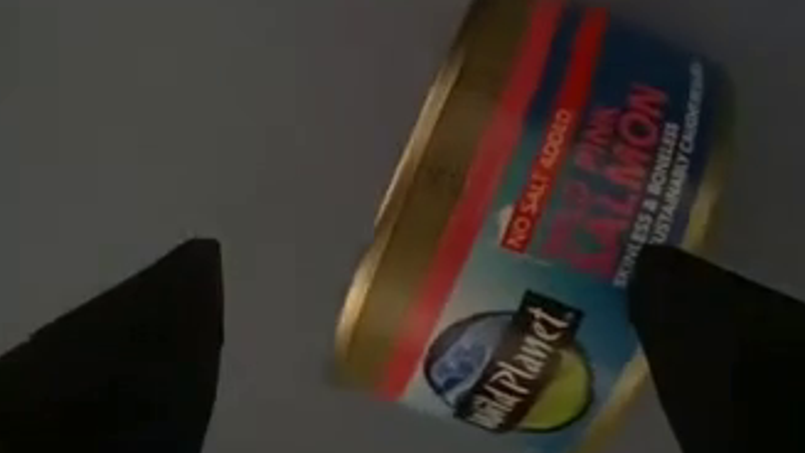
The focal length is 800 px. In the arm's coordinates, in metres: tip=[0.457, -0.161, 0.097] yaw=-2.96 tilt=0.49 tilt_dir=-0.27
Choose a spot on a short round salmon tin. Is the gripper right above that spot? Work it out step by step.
Short round salmon tin: at (562, 158)
Going straight down, the gripper lands at: (491, 250)
Offset right in the image ≈ 0.010 m
Offset up in the image ≈ 0.013 m
Image right, in the arm's axes = (cos(yaw), sin(yaw)) = (cos(-2.96), sin(-2.96)) = (-0.984, -0.181)
Image up, in the arm's axes = (-sin(yaw), cos(yaw)) = (0.181, -0.984)
Move = offset right × image right + offset up × image up = 0.010 × (-0.984, -0.181) + 0.013 × (0.181, -0.984) = (-0.007, -0.015) m
New position = tip + move = (0.457, -0.161) + (-0.007, -0.015) = (0.450, -0.176) m
Length of the move = √((-0.007)² + (-0.015)²) = 0.017 m
Lined up (within 0.02 m)? 0.017 < 0.02, so yes
